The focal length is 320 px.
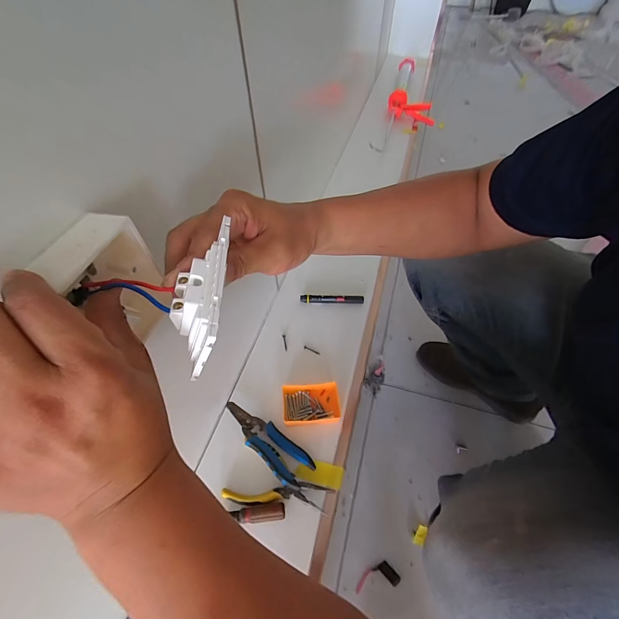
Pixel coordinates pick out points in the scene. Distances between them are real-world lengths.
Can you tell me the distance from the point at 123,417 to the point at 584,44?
6.731 ft

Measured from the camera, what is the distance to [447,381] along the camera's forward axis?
753 mm

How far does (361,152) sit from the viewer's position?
89.6 cm

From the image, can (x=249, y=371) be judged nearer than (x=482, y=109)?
Yes

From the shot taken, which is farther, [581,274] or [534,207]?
[581,274]

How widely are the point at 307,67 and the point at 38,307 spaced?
1726 mm

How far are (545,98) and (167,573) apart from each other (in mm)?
1803

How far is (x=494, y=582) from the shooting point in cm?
25.2

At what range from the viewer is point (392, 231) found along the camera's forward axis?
1.105 ft

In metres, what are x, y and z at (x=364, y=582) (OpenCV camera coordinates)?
(0.094, 0.467, 0.555)

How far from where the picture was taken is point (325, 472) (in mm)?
490

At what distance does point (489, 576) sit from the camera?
0.838ft

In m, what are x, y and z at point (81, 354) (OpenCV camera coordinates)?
(-0.107, 0.021, 0.153)

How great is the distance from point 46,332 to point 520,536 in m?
0.361

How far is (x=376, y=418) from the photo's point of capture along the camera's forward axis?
72.6 cm

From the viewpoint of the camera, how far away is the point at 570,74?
1305 millimetres

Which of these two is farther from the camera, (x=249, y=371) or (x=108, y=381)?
(x=249, y=371)

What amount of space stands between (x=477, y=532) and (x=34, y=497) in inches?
12.43

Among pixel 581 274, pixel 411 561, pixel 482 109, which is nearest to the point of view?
pixel 581 274

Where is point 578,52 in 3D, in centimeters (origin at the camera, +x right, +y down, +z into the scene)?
(110.4, -105.4, 133.3)

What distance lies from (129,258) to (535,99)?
169.0 cm

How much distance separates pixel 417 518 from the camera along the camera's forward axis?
0.614 m

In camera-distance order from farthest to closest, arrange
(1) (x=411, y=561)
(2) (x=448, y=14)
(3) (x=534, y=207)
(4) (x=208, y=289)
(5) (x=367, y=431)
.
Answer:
(2) (x=448, y=14), (5) (x=367, y=431), (1) (x=411, y=561), (3) (x=534, y=207), (4) (x=208, y=289)
